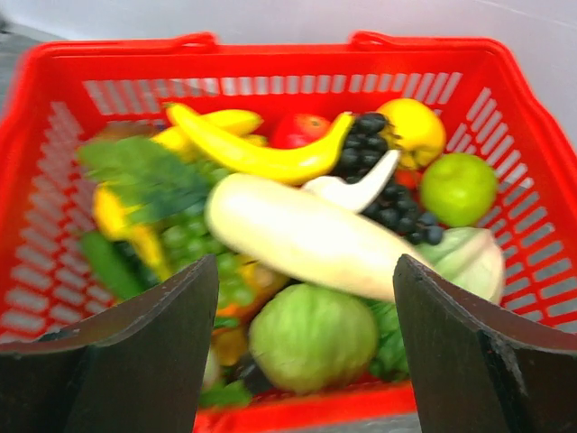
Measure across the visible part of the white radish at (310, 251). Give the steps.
Physical size ≈ 6.3 cm
Endpoints: (299, 278), (332, 204)
Size in the image = sqrt((332 - 299)^2 + (278 - 204)^2) = 81 px
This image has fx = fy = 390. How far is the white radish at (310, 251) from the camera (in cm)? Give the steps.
Distance = focal length * physical size / size in the image = 390 * 6.3 / 81 = 30.3 cm
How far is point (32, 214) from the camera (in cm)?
29.3
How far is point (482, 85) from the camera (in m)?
0.404
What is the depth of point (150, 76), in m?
0.360
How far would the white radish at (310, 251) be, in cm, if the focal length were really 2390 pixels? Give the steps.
Distance = focal length * physical size / size in the image = 2390 * 6.3 / 81 = 185.9 cm
